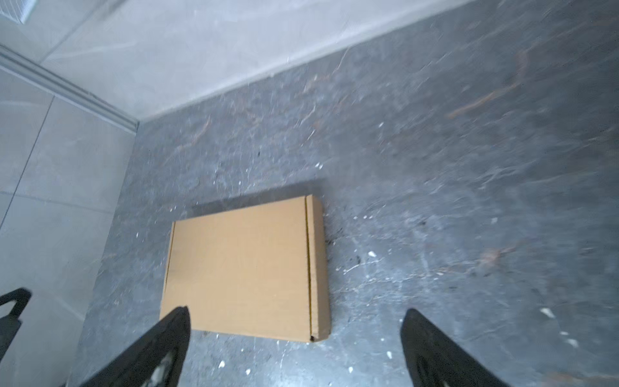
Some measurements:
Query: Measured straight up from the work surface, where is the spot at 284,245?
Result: 2.0 inches
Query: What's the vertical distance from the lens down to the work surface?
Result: 12.1 inches
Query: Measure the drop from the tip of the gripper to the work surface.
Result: 8.4 inches
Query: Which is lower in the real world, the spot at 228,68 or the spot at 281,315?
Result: the spot at 228,68
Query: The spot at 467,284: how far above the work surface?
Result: 0.0 inches
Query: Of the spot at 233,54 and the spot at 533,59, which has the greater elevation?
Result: the spot at 233,54
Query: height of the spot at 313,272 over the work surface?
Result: 2.0 inches
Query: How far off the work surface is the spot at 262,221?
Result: 2.0 inches
